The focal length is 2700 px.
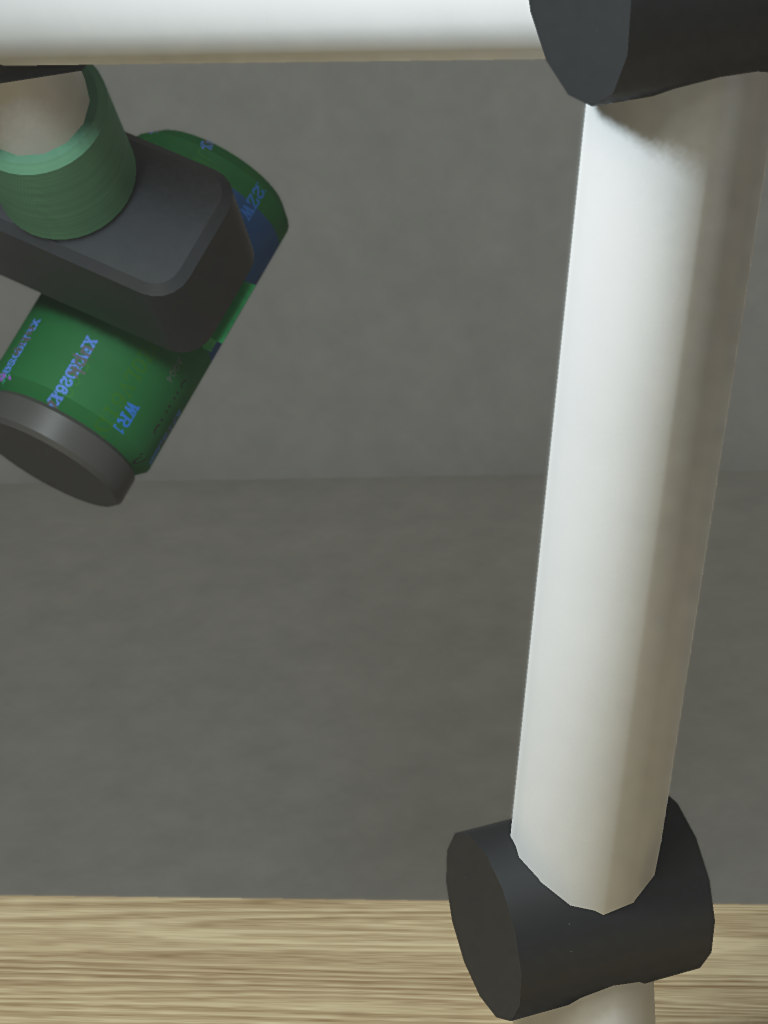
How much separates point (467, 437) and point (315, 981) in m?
2.70

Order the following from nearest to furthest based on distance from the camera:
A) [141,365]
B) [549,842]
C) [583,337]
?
[583,337]
[549,842]
[141,365]

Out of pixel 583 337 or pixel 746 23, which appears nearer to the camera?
pixel 746 23

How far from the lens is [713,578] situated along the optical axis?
329.0 centimetres

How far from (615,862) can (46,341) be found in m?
0.46

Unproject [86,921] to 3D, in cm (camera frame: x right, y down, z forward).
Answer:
(-11.1, 15.3, 100.5)

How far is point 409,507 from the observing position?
3572 mm

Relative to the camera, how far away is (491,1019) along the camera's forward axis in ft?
3.03

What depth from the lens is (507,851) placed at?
29.48 inches

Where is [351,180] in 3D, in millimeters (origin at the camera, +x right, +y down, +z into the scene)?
(-42, -433, 3522)

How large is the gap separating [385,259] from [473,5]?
2.94m

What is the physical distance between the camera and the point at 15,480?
3759mm

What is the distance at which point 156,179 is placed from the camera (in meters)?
1.03

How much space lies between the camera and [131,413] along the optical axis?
1113 millimetres

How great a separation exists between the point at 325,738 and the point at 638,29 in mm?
2449

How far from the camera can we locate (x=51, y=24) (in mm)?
829

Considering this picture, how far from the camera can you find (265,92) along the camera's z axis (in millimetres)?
3492

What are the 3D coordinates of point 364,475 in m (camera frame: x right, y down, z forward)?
(-0.027, -0.050, 3.683)

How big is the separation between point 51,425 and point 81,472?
0.086 ft

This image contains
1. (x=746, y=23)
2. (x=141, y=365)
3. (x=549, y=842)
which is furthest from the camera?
(x=141, y=365)

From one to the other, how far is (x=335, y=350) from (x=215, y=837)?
100.5cm

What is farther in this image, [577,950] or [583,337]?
[577,950]
